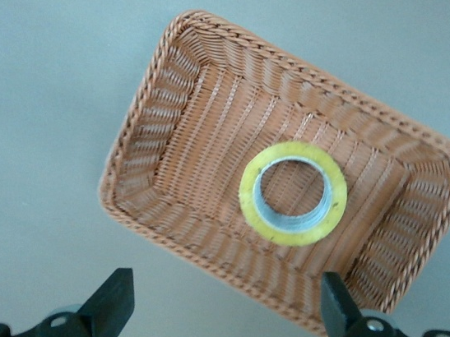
Query: Edge to edge, how wide is the tape, in m? No need to be exact. Tell me briefly.
Result: That'd be about 0.11 m.
Query: Depth reading at the brown basket, in m? No need to be exact. Tell me briefly.
Result: 0.38 m or so.
Query: Hey, how wide's the brown basket, in m? No need to be exact. Tell me briefly.
Result: I'd put it at 0.24 m.
Query: Report the longest visible dimension of the brown basket. Answer in m. No need to be exact. Tell me briefly.
Result: 0.34 m or so.
Query: Depth to the tape, please. Answer in m. No need to be exact. Tell me briefly.
Result: 0.34 m or so.
